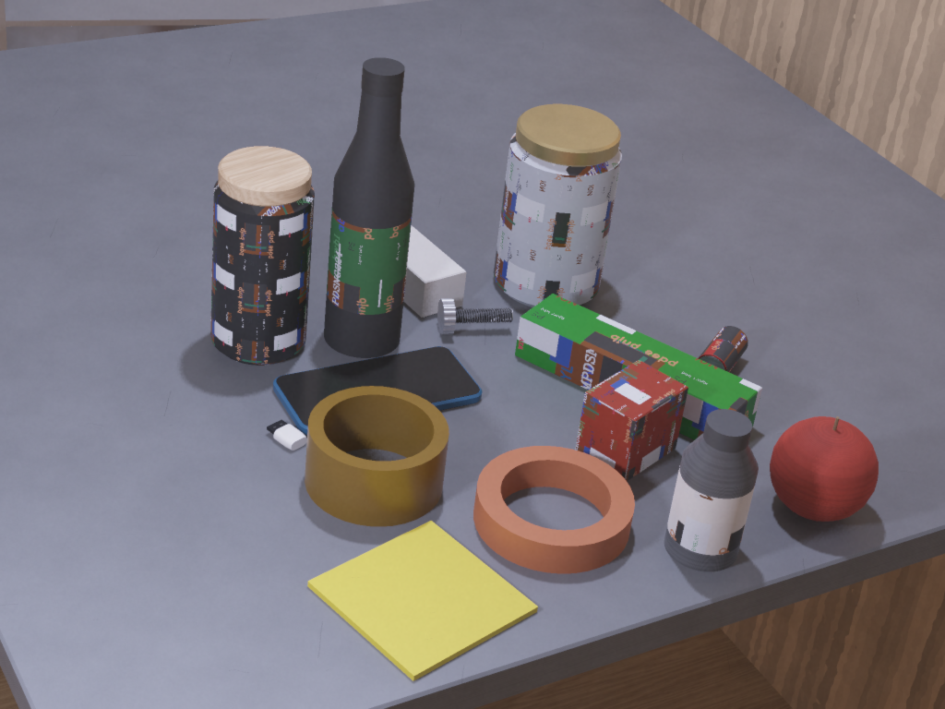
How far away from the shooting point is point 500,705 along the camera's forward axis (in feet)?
6.563

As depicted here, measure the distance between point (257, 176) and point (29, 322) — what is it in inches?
9.06

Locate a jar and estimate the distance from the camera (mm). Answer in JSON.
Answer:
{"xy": [261, 255], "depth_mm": 1252}

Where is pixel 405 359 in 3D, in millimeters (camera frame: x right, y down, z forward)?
(-51, 4, 1325)

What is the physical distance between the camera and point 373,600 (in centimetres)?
110.3

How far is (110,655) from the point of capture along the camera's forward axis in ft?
3.430

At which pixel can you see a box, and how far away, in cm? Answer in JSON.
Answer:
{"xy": [632, 418], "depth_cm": 120.8}

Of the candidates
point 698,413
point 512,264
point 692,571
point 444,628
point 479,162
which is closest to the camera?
point 444,628

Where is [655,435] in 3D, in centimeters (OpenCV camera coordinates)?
(13.1, 5.8, 124.2)

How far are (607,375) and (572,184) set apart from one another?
0.155 m

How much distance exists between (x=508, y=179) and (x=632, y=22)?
0.620m

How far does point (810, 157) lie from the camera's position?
1704 millimetres

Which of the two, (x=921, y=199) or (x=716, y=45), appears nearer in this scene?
(x=921, y=199)

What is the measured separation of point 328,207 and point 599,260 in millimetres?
261

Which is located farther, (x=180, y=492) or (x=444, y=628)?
(x=180, y=492)

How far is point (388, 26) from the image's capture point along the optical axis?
186.1 centimetres

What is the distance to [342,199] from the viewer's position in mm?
1268

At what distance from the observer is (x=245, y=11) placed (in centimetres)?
213.3

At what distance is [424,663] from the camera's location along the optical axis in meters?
1.061
